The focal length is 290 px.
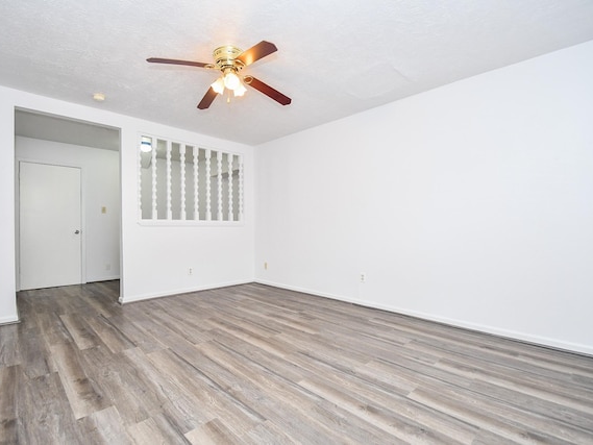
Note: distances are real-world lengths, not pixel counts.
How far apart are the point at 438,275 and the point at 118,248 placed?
572 centimetres

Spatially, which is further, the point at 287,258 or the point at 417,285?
the point at 287,258

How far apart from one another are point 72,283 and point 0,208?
8.69 feet

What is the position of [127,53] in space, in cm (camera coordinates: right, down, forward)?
(-145, -145, 247)

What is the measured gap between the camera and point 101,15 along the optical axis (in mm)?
2007

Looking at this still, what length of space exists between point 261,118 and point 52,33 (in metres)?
2.32

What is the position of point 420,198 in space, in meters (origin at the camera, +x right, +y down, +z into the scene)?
(1.41, -0.27, 3.40)

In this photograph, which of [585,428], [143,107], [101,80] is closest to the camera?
[585,428]

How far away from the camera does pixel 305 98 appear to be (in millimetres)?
3462

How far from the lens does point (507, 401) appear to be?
5.89 ft

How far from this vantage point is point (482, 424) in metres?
1.58

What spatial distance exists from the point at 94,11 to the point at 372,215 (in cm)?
331

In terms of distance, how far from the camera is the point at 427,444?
1428 millimetres

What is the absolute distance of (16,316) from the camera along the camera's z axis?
10.2 ft

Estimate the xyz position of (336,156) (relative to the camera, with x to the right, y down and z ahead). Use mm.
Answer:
(564, -947, 4259)

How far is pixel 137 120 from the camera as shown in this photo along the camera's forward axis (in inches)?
161

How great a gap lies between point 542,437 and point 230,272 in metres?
4.40

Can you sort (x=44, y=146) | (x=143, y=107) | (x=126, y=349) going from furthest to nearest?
(x=44, y=146), (x=143, y=107), (x=126, y=349)

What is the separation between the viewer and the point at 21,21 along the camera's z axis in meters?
2.05

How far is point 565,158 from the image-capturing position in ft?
8.47

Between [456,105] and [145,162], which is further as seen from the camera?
[145,162]

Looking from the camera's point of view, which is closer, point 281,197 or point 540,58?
point 540,58

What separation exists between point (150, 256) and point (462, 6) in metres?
4.40
